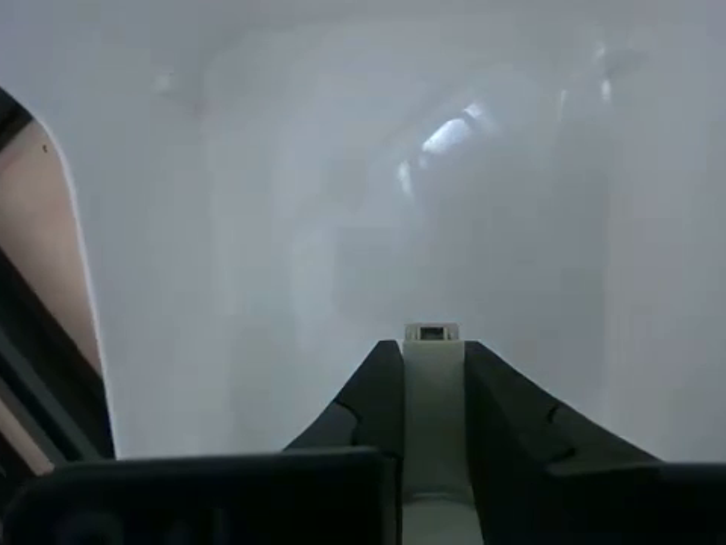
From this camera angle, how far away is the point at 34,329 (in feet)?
0.593

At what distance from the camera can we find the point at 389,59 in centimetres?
14.5

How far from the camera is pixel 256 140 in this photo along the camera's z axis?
0.157 metres

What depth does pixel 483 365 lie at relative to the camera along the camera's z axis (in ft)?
0.294

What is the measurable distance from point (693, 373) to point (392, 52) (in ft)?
0.440

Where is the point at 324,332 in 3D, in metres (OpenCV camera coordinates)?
(-0.013, 0.020, 0.164)

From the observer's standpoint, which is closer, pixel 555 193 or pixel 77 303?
pixel 555 193

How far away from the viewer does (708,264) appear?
0.450 ft

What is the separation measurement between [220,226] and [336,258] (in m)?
0.040

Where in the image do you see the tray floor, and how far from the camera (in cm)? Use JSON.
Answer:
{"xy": [515, 197], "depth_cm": 14.4}

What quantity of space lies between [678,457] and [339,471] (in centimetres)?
16.0

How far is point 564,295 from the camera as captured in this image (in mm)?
147

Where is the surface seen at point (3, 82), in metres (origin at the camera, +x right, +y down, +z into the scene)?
(-0.069, -0.037, 0.098)

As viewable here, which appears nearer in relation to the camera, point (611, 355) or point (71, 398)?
point (611, 355)

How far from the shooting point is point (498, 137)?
5.61 inches

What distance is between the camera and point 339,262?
159 mm

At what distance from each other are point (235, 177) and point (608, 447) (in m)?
0.135

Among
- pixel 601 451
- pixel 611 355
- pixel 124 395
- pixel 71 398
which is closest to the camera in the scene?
pixel 601 451
